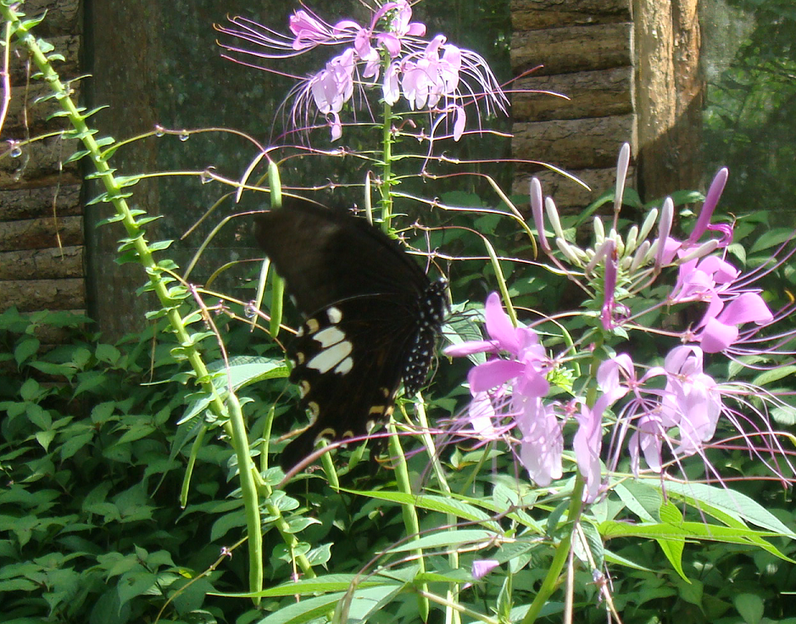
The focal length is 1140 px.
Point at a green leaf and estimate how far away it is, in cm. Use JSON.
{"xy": [433, 504], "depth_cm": 30.6}
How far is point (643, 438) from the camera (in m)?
0.297
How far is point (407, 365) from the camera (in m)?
0.418
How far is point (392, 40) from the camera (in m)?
0.384
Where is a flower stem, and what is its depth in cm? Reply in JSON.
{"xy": [386, 166], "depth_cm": 38.6}
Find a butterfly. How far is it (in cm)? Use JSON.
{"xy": [349, 319], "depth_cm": 42.5}
